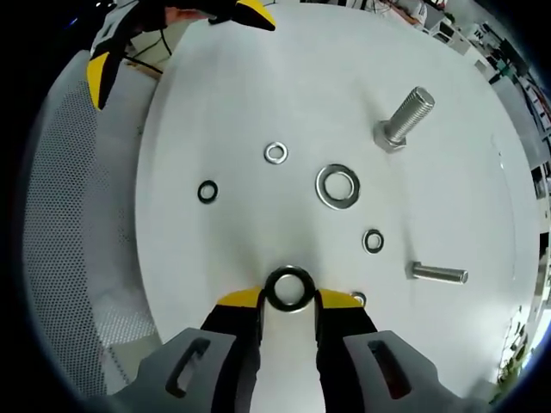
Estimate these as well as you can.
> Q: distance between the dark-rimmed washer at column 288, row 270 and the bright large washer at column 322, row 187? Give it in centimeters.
Close to 6.6 centimeters.
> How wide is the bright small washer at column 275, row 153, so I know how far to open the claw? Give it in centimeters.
1.9 centimeters wide.
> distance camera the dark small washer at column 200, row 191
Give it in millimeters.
I'd say 136 millimeters.
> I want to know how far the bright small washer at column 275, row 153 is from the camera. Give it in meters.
It's about 0.139 meters away.
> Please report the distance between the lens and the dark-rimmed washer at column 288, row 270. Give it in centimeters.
Roughly 12.4 centimeters from the viewpoint.
